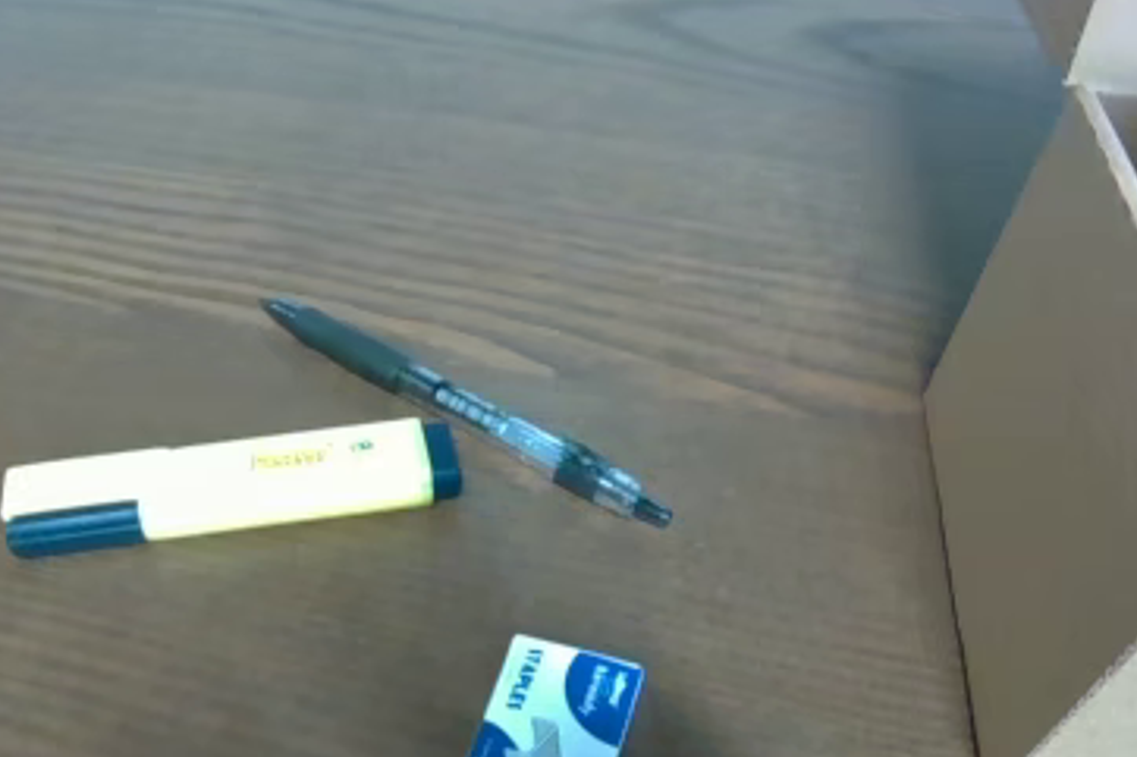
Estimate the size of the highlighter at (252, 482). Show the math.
True span ≈ 11.6 cm
Opposite edges: (1, 514), (456, 457)
Span in the image = √((456 - 1)² + (514 - 457)²) = 459 px
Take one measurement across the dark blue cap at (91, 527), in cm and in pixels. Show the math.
True span ≈ 3.3 cm
Opposite edges: (7, 540), (140, 521)
Span in the image = √((140 - 7)² + (540 - 521)²) = 134 px
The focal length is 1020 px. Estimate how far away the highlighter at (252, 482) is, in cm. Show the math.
Depth = focal length × true span / span in the image = 1020 × 11.6 / 459 = 25.8 cm
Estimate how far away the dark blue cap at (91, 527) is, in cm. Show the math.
Depth = focal length × true span / span in the image = 1020 × 3.3 / 134 = 25.1 cm
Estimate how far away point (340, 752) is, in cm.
23.1
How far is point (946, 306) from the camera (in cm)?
33.7
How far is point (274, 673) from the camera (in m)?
0.244
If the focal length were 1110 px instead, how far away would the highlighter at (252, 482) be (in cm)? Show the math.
Depth = focal length × true span / span in the image = 1110 × 11.6 / 459 = 28.1 cm
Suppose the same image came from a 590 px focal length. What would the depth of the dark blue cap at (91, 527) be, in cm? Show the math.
Depth = focal length × true span / span in the image = 590 × 3.3 / 134 = 14.5 cm
